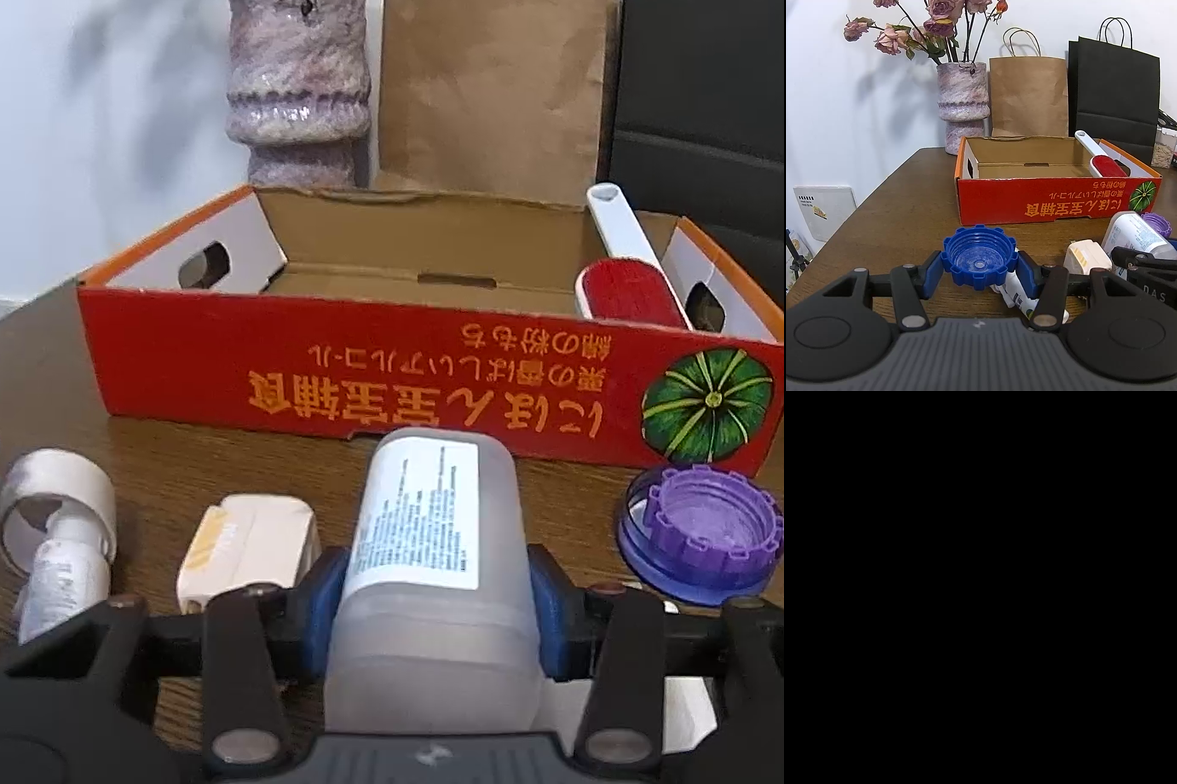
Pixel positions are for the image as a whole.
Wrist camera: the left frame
Relative to the camera, pixel x=701, y=144 sits at a depth of 0.416 meters.
Looking through the camera, pixel x=312, y=111 is about 0.499 meters away.
Pixel x=430, y=171 appears at a camera distance of 0.544 meters.
From the lens, the frosted bottle at x=435, y=563 is about 0.115 meters away.
Of the box at x=435, y=384 and pixel x=266, y=689, the one farther from the camera is the box at x=435, y=384.
The z-distance from the camera to pixel x=38, y=413 is 0.308 meters.
